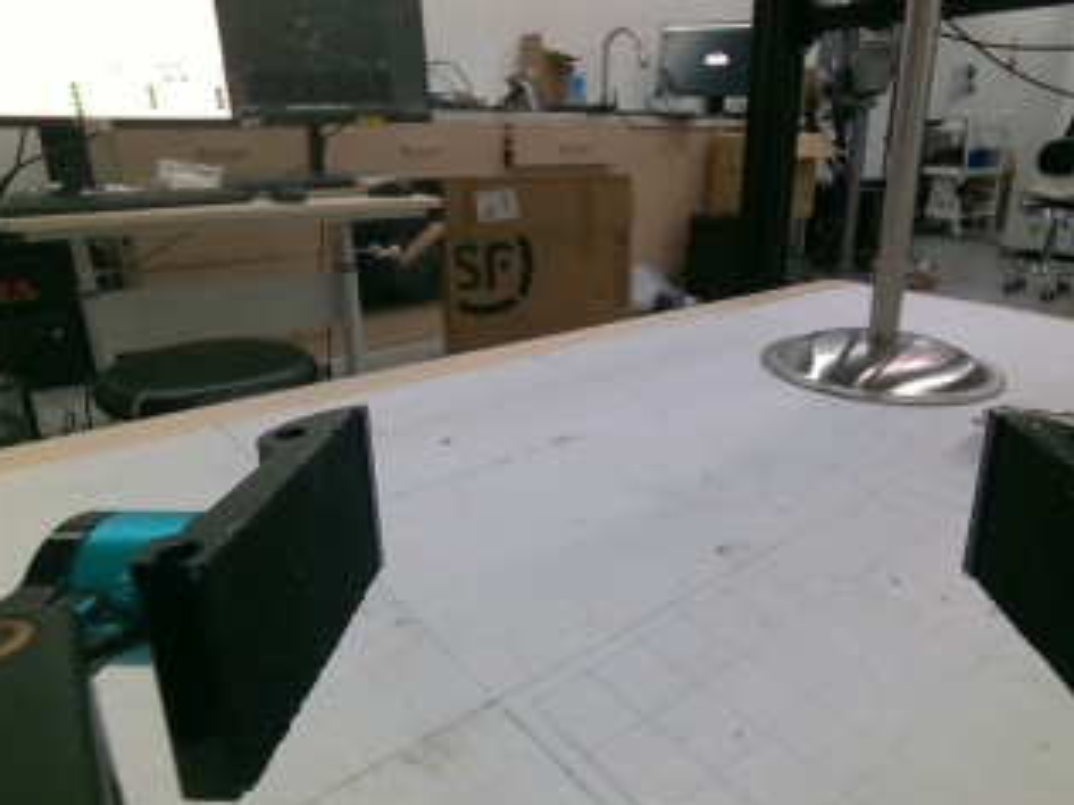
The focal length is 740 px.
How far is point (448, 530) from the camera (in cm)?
27.8
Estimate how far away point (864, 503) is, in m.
0.301
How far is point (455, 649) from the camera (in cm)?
21.4
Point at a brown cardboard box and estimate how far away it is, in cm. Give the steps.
Position in the image: (537, 230)
Edges: (448, 262), (629, 262)
Span in the image = 629 - 448 = 181 px
Actual span ≈ 48.8 cm
Distance = focal length · actual span / span in the image = 740 · 48.8 / 181 = 199.5 cm
